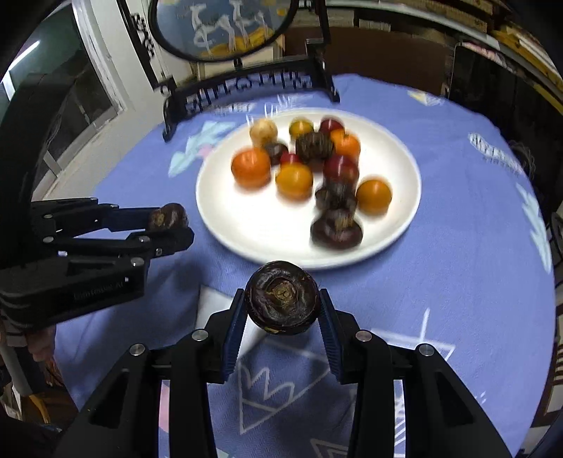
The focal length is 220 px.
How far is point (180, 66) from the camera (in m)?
0.985
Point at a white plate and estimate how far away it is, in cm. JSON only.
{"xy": [264, 228], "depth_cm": 21.8}
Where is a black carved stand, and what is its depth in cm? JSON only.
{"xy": [305, 72], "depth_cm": 37.2}
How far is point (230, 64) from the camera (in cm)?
97.5
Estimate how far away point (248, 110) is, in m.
0.395
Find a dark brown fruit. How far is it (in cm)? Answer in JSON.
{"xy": [282, 301], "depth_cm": 10.5}
